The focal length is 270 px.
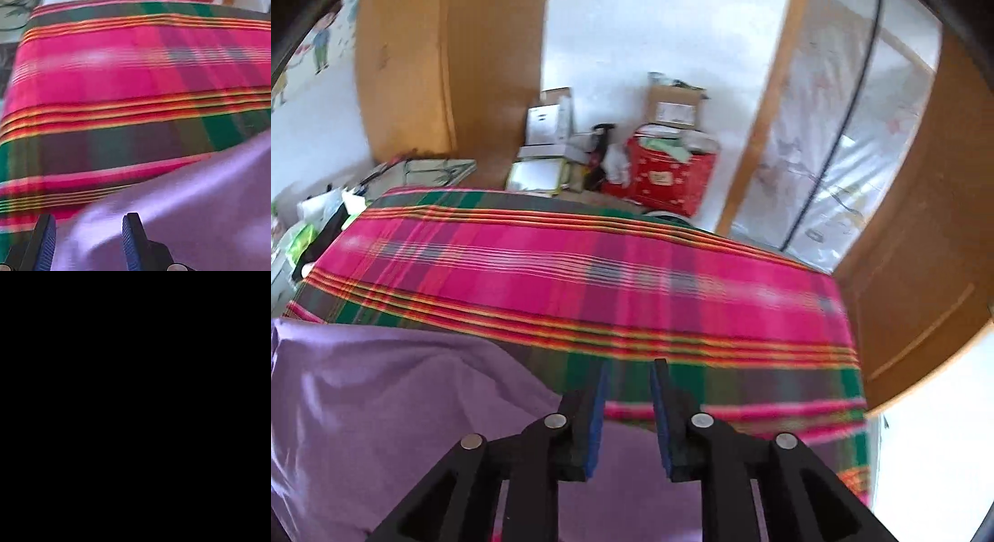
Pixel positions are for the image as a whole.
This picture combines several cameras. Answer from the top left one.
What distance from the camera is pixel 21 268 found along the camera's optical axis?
0.072 meters

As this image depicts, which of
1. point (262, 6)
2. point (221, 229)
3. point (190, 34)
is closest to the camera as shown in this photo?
point (221, 229)

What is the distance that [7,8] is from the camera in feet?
1.811

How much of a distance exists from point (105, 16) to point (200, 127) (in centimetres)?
19.3

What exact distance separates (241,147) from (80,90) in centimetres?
14.8

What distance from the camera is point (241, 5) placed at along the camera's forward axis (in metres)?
1.487

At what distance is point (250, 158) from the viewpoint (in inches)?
8.04

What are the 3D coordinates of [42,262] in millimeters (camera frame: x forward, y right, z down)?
(82, -32, 45)

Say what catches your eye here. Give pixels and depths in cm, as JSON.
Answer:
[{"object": "lilac garment", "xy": [265, 243], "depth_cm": 17.1}]

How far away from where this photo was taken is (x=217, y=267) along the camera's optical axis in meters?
0.157

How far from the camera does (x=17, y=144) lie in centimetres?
19.4

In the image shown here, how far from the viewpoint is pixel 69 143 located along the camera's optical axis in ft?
0.662

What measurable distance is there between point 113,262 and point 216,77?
0.209 metres

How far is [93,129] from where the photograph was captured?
212mm

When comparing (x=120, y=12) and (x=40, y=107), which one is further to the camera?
(x=120, y=12)

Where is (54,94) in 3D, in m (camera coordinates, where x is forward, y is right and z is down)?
(0.228, -0.071, -0.037)

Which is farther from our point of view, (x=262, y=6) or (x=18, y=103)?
(x=262, y=6)

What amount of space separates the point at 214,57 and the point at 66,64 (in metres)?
0.167
